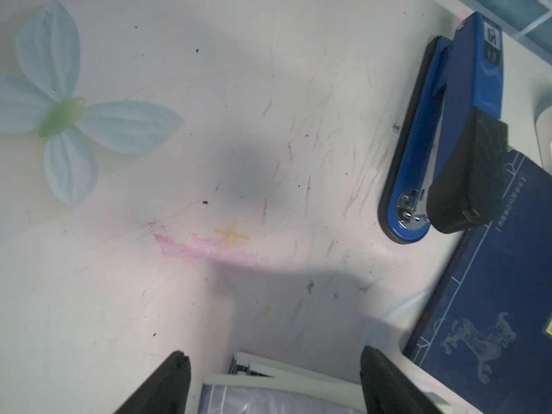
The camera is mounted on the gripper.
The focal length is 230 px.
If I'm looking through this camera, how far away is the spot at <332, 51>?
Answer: 0.185 m
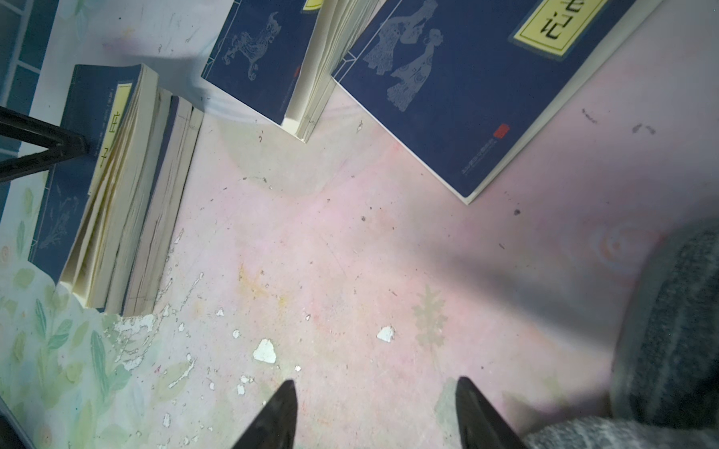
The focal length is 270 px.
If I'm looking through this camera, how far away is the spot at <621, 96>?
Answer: 0.140 m
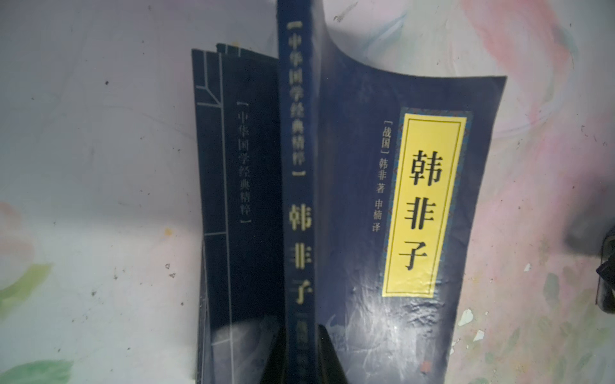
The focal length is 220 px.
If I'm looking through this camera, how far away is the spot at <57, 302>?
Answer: 0.122 m
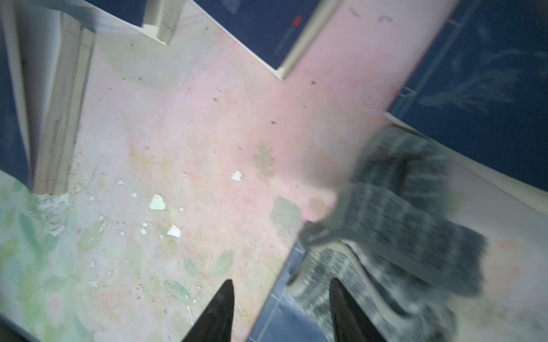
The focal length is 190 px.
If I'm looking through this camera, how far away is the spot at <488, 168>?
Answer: 0.146 m
